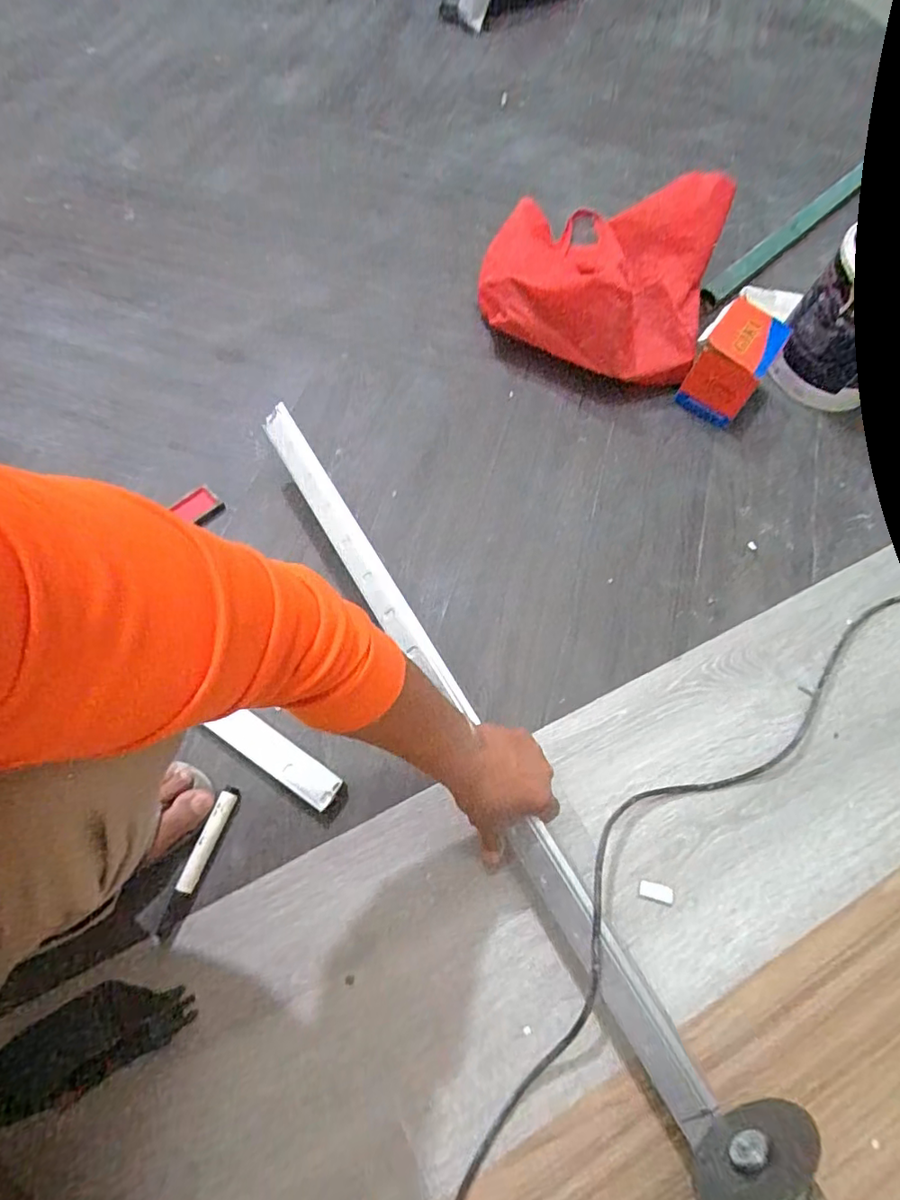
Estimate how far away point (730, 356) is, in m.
0.78
